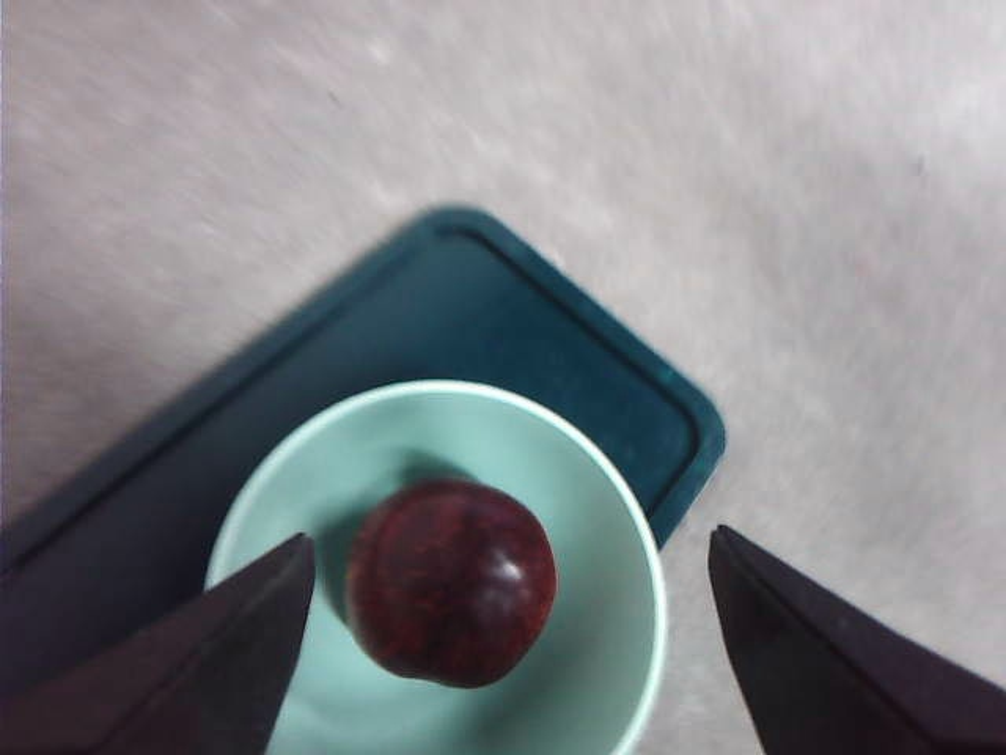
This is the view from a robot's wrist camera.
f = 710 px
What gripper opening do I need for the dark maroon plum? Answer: About 0.060m.
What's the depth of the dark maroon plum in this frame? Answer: About 0.192m.
